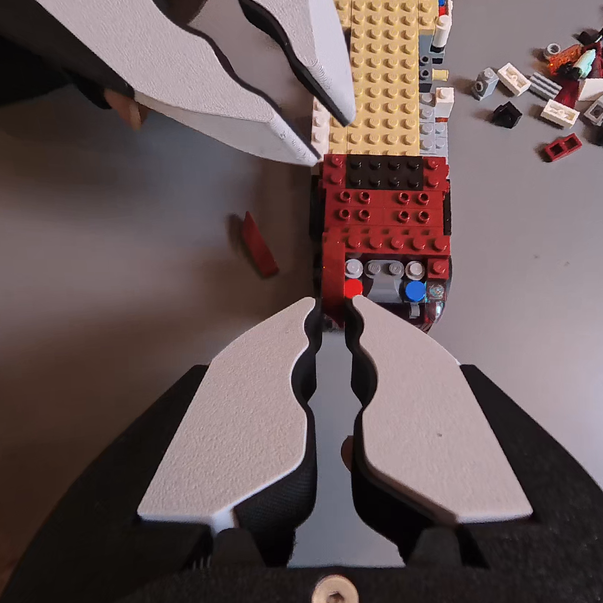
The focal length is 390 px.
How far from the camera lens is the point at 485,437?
0.236 ft

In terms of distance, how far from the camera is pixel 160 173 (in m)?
0.206

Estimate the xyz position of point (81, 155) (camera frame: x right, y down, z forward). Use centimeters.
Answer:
(-10.8, -7.1, 21.3)

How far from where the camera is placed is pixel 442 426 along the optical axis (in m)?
0.075

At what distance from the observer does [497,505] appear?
0.196 ft

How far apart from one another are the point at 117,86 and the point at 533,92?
193mm

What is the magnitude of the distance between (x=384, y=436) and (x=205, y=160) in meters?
0.174

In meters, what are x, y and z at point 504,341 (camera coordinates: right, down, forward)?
(0.091, 0.018, 0.167)

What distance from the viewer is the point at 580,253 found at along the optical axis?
0.174 meters

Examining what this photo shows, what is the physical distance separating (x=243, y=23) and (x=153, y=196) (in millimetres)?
109

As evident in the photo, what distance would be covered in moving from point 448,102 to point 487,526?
0.589 ft

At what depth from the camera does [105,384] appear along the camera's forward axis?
18.0cm

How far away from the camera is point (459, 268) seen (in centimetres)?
17.8

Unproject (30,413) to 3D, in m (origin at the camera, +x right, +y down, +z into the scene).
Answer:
(-0.116, 0.050, 0.180)

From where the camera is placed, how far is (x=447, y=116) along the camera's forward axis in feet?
0.619

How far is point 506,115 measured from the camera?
0.625ft
